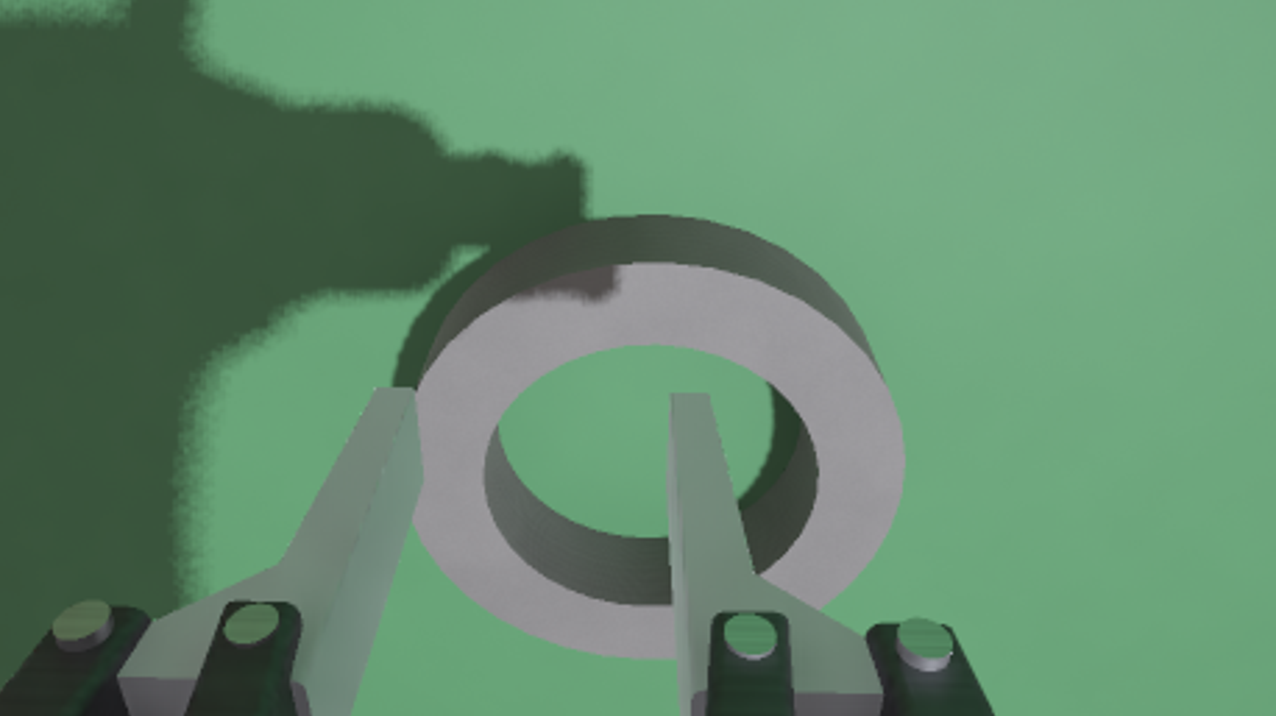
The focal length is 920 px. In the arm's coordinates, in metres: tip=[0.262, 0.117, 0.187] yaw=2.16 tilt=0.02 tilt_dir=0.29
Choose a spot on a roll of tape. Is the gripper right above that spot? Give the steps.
Roll of tape: at (647, 302)
Where the gripper would land: (578, 190)
Gap right in the picture ≈ 0.014 m
Gap up in the picture ≈ -0.014 m
Picture right, in the arm's axes = (cos(yaw), sin(yaw)) = (cos(2.16), sin(2.16)) = (-0.556, 0.831)
Picture up, in the arm's axes = (-sin(yaw), cos(yaw)) = (-0.831, -0.556)
Move = gap right · picture right + gap up · picture up = 0.014 · (-0.556, 0.831) + (-0.014) · (-0.831, -0.556) = (0.004, 0.019) m
Target = tip + move = (0.262, 0.117) + (0.004, 0.019) = (0.266, 0.136) m
Length of the move = √(0.004² + 0.019²) = 0.019 m
Lined up (within 0.02 m)? 0.019 < 0.02, so yes
